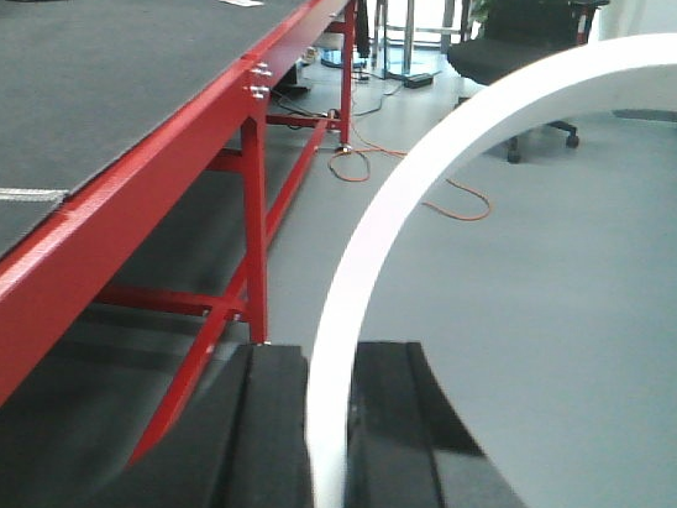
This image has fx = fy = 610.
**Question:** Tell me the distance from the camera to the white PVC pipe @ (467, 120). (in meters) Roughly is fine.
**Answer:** 0.1 m.

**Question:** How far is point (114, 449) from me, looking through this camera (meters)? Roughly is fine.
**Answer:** 1.4 m.

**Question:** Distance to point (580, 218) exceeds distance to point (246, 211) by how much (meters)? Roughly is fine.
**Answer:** 1.0 m.

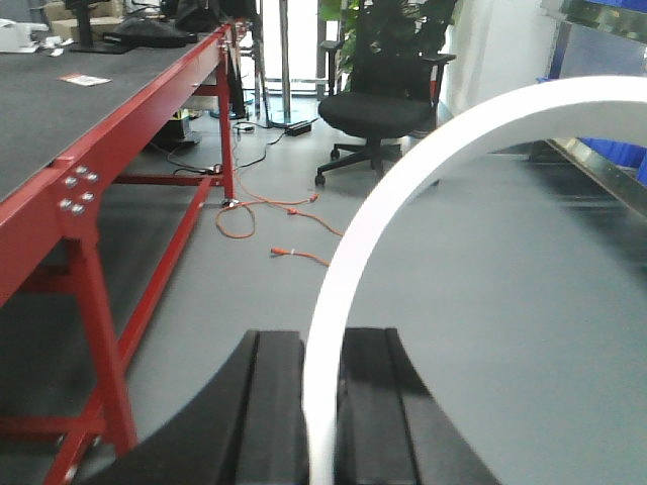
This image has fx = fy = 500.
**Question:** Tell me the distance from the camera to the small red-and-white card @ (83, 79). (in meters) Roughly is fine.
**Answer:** 1.3 m.

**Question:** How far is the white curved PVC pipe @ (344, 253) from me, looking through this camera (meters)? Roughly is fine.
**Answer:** 0.1 m.

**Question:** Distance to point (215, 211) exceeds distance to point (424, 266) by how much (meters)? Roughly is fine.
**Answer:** 0.4 m.

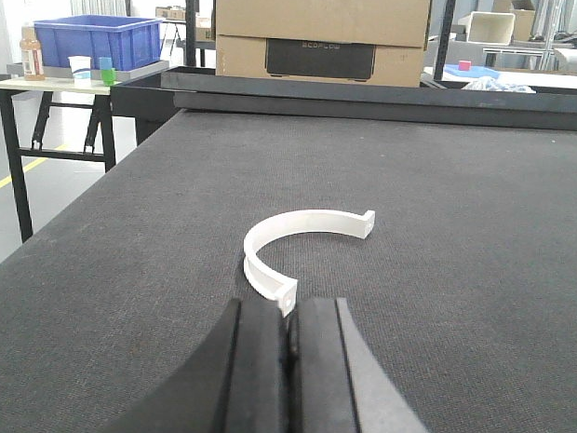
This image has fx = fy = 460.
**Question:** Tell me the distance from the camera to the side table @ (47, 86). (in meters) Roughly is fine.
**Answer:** 1.5 m.

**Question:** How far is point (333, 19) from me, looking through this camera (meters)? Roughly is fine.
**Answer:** 1.0 m.

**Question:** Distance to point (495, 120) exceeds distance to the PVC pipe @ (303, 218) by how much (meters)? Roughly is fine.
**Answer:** 0.5 m.

